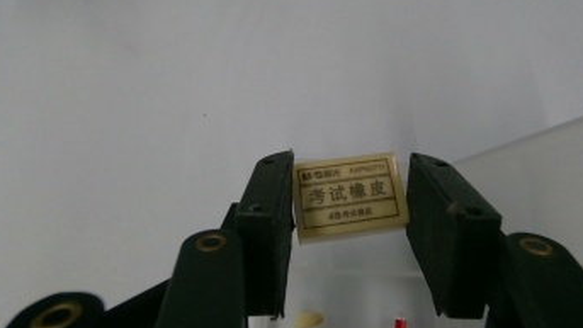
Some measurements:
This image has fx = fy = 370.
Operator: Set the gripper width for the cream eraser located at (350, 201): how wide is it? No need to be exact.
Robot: 0.02 m
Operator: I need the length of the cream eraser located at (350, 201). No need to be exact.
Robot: 0.03 m
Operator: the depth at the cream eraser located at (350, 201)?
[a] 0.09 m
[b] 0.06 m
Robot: a
